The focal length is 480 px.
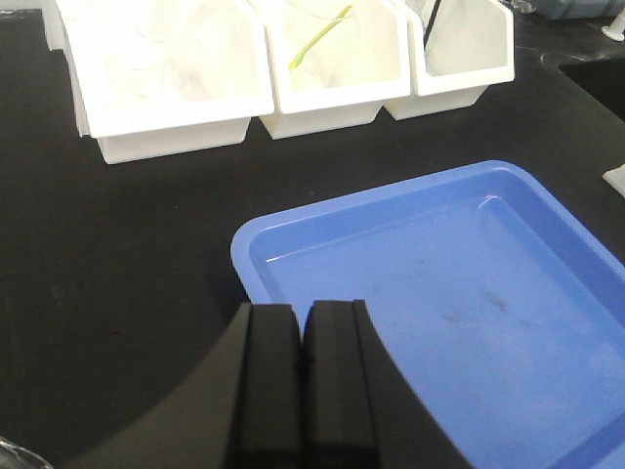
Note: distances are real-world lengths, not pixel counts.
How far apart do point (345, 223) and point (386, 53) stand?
0.652ft

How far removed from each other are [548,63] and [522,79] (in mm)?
93

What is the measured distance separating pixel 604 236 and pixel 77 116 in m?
0.53

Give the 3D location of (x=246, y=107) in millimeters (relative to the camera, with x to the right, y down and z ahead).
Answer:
(-46, -94, 420)

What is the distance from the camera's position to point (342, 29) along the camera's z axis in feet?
1.76

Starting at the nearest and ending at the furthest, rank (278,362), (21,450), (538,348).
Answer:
1. (278,362)
2. (21,450)
3. (538,348)

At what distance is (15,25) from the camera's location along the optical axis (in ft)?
1.73

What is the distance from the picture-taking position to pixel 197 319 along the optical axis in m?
0.35

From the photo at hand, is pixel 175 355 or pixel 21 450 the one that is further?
pixel 175 355

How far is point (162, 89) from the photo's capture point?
498mm

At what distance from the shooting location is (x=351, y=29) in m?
0.53

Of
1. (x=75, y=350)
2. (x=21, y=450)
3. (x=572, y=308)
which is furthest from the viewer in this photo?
(x=572, y=308)

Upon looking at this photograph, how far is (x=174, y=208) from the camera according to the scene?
0.41 meters

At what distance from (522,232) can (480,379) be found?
0.18 metres

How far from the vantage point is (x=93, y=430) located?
0.953ft

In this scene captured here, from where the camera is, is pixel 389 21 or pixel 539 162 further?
pixel 539 162

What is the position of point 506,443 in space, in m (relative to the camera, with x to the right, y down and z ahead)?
(0.142, 0.156, 0.335)

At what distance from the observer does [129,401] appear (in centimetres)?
30.5

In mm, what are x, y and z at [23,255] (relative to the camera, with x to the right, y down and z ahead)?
(-200, 28, 354)

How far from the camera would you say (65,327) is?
0.33 m

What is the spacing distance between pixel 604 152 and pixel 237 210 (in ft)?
1.60

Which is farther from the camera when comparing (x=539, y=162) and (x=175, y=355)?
(x=539, y=162)

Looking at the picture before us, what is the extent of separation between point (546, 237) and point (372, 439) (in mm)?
465
